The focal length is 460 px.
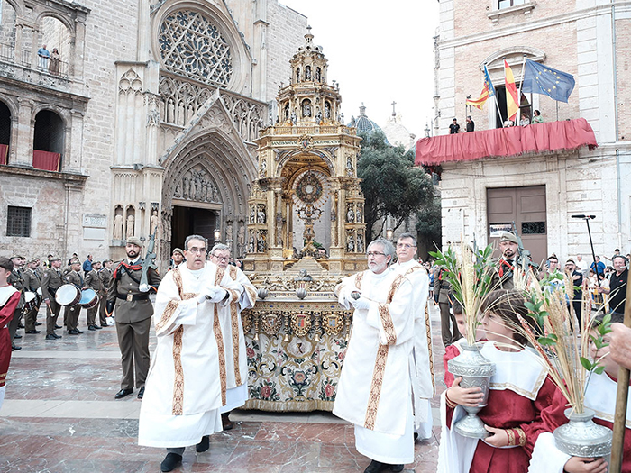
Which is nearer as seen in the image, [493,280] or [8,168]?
[493,280]

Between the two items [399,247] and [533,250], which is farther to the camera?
[533,250]

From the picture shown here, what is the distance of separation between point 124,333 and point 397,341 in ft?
12.9

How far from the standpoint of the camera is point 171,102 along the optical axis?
2075 cm

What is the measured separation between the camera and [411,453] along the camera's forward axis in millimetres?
3525

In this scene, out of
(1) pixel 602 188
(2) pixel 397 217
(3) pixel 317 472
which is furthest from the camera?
(2) pixel 397 217

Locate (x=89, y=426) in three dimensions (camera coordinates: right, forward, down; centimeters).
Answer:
(-229, 468, 193)

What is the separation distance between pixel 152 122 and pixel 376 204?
15393mm

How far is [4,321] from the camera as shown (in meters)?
3.92

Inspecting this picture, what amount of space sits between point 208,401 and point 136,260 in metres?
3.03

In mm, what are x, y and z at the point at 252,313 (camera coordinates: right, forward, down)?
(-690, 5074, 854)

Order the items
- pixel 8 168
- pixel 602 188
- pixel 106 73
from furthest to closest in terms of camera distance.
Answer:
pixel 106 73, pixel 8 168, pixel 602 188

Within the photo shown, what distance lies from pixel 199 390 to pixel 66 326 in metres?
8.85

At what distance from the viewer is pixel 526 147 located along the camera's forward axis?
535 inches

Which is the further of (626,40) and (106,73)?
(106,73)

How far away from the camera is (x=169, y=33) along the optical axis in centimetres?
2139

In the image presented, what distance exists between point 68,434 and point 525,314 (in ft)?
14.3

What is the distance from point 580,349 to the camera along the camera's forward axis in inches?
69.2

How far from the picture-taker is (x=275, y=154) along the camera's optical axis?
8.05 meters

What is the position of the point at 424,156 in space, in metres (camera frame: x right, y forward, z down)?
(3.61, 15.31, -2.67)

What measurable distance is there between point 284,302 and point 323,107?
4.81 m

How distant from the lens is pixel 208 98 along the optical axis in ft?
71.6

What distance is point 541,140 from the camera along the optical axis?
43.8ft
